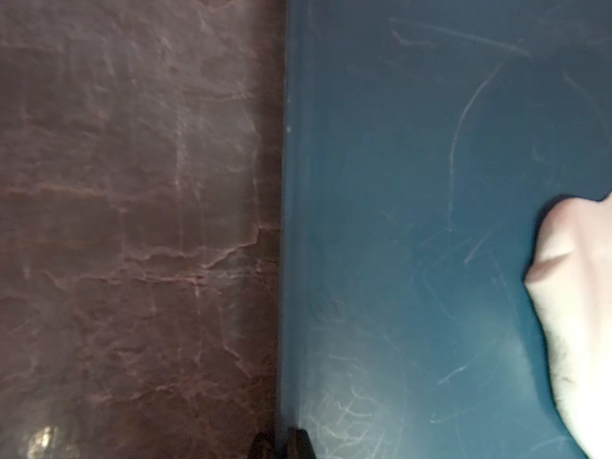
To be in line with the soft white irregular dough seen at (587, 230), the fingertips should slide 0.104 m to the right.
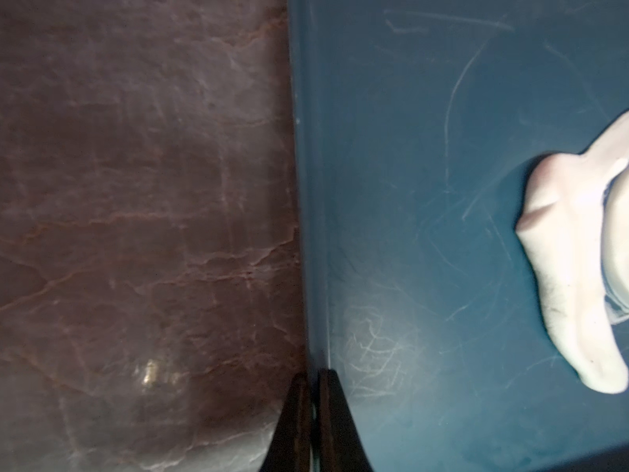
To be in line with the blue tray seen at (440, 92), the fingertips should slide 0.044 m to the right.
